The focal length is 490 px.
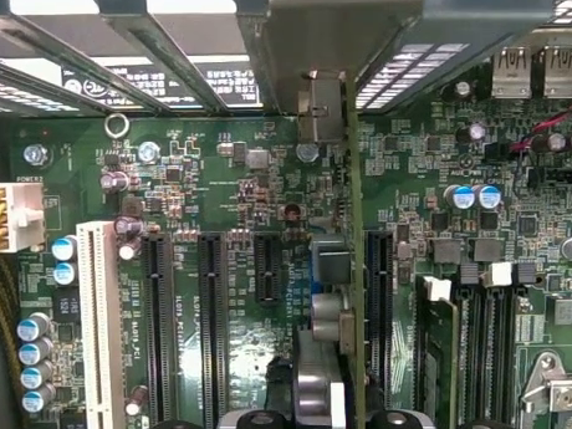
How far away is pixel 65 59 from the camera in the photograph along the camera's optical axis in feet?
0.339

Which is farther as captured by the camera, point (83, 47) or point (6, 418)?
point (6, 418)

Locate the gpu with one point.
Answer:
(332, 296)

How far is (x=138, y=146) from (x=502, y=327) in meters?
0.152

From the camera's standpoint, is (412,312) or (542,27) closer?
(542,27)

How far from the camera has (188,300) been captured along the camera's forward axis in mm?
185

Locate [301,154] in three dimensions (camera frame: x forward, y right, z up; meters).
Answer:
(0.180, 0.006, 0.022)

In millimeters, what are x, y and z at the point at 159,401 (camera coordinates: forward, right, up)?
(186, -48, -71)

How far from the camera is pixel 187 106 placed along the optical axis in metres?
0.168

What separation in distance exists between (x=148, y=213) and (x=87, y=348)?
53 mm

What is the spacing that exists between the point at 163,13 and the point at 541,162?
0.510 feet

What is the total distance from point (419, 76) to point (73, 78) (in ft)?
0.277

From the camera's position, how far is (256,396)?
187 millimetres

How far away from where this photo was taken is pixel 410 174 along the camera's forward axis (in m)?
0.182

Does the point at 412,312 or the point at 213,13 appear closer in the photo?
the point at 213,13

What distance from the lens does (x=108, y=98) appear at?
0.500 ft

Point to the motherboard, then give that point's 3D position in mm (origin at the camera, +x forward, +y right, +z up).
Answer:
(233,190), at (183, -20, 9)

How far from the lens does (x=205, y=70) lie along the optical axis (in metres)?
0.115

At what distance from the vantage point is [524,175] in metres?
0.182
